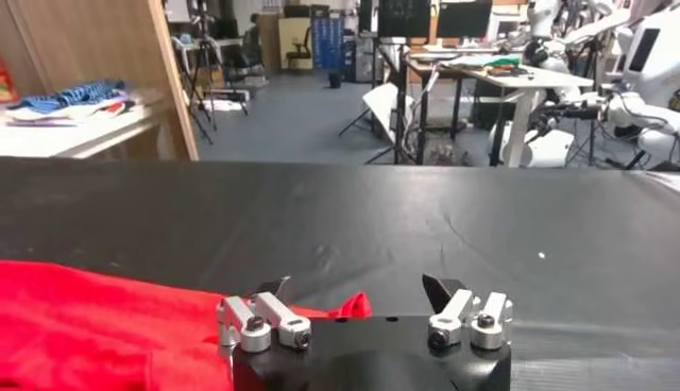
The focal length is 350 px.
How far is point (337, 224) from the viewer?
445 mm

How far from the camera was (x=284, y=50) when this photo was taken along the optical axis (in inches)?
266.22

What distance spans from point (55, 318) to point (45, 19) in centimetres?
148.7

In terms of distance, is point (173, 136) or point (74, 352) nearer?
point (74, 352)

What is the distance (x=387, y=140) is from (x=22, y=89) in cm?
257.8

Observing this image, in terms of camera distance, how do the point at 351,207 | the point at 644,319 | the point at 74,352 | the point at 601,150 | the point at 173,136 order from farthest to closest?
the point at 601,150 > the point at 173,136 > the point at 351,207 > the point at 644,319 > the point at 74,352

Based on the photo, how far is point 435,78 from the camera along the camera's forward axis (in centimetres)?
199.0

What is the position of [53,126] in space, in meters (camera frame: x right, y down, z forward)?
(-0.751, -0.193, 0.899)

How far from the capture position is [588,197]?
0.49 meters

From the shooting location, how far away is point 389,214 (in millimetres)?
464

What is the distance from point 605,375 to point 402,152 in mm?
2140

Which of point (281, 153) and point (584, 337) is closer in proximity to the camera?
point (584, 337)

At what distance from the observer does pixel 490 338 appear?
141 millimetres

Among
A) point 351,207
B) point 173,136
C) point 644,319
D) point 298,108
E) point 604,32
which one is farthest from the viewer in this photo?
point 298,108

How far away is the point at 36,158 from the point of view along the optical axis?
0.68m

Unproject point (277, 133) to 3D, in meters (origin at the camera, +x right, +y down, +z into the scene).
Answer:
(-0.665, -0.701, 3.614)

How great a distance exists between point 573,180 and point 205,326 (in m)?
0.56

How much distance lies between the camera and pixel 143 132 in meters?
1.20

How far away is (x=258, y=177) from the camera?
57.5 centimetres

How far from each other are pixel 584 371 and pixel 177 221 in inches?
17.98

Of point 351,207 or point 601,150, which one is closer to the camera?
point 351,207

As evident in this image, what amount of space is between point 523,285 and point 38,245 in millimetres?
549

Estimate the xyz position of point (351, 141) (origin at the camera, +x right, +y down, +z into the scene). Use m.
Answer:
(0.084, -0.560, 3.304)
